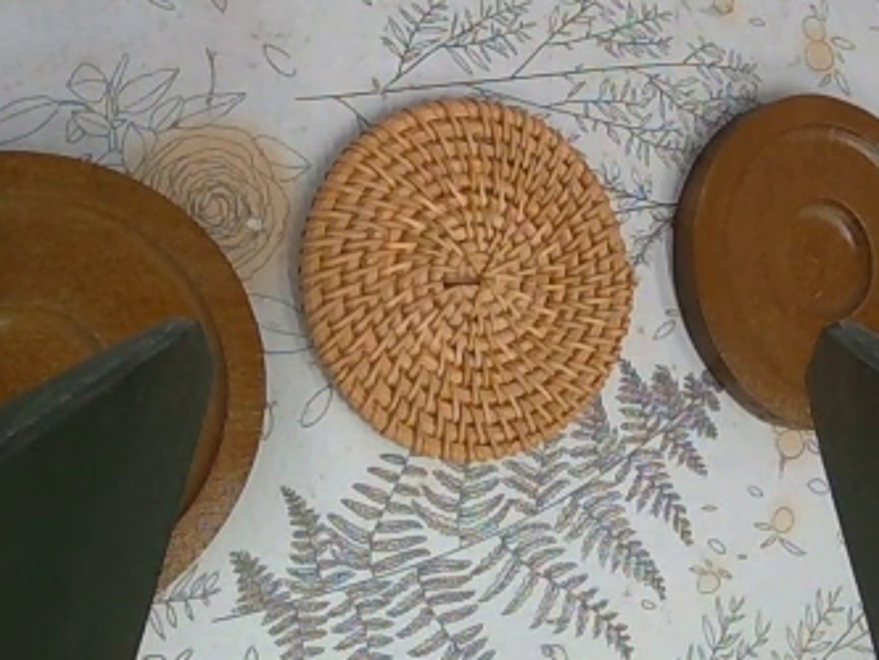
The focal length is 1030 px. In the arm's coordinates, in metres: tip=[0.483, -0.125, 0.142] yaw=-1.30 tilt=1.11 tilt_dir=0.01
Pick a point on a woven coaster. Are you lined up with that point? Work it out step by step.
Woven coaster: pixel (463, 252)
Going straight down, the gripper lands at: (279, 365)
Offset right in the image ≈ 0.047 m
Offset up in the image ≈ 0.031 m
Image right, in the arm's axes = (cos(yaw), sin(yaw)) = (cos(-1.30), sin(-1.30)) = (0.267, -0.964)
Image up, in the arm's axes = (-sin(yaw), cos(yaw)) = (0.964, 0.267)
Move = offset right × image right + offset up × image up = 0.047 × (0.267, -0.964) + 0.031 × (0.964, 0.267) = (0.042, -0.037) m
New position = tip + move = (0.483, -0.125) + (0.042, -0.037) = (0.525, -0.162) m
Distance to move = √(0.042² + (-0.037)²) = 0.056 m
Lined up (within 0.02 m)? 0.056 ≥ 0.02, so no
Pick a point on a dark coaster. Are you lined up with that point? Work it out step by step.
Dark coaster: pixel (809, 215)
Going straight down, the gripper lands at: (279, 365)
Offset right in the image ≈ 0.170 m
Offset up in the image ≈ 0.050 m
Image right, in the arm's axes = (cos(yaw), sin(yaw)) = (cos(-1.30), sin(-1.30)) = (0.267, -0.964)
Image up, in the arm's axes = (-sin(yaw), cos(yaw)) = (0.964, 0.267)
Move = offset right × image right + offset up × image up = 0.170 × (0.267, -0.964) + 0.050 × (0.964, 0.267) = (0.094, -0.151) m
New position = tip + move = (0.483, -0.125) + (0.094, -0.151) = (0.577, -0.276) m
Distance to move = √(0.094² + (-0.151)²) = 0.178 m
Lined up (within 0.02 m)? 0.178 ≥ 0.02, so no
